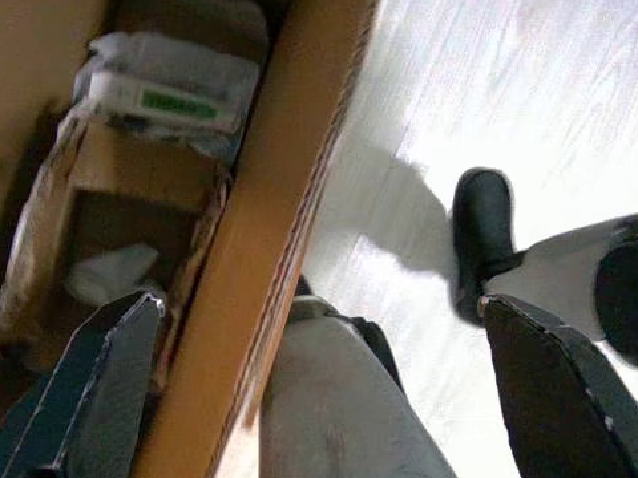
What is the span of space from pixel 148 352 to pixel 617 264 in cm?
33.1

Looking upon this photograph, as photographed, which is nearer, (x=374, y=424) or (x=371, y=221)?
(x=374, y=424)

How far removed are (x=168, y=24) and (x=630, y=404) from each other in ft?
1.538

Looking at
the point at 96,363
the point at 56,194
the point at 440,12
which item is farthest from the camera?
the point at 440,12

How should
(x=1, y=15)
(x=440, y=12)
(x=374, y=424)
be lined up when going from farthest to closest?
(x=440, y=12) > (x=1, y=15) > (x=374, y=424)

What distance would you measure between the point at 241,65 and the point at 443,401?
0.449 m

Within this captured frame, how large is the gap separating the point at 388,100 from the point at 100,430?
57.5cm

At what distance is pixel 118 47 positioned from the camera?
433mm

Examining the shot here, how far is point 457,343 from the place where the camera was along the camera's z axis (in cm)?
64.6

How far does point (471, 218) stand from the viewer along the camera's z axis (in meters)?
0.602

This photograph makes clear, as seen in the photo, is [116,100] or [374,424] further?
[116,100]

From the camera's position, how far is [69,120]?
0.389 meters

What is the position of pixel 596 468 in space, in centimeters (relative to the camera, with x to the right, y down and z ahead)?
(3.7, 3.1, 7.4)

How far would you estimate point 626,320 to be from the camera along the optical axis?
0.341 m

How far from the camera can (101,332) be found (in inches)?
3.21

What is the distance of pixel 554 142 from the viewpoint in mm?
635

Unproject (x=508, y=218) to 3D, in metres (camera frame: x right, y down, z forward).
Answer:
(0.206, -0.022, 0.603)

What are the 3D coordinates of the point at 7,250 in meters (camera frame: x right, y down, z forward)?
(-0.235, 0.008, 0.391)

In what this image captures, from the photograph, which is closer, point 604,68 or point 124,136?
point 124,136

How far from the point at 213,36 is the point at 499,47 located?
1.085ft

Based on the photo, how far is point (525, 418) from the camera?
9.2cm

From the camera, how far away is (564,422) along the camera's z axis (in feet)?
0.267

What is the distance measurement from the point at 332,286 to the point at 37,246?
0.331 metres
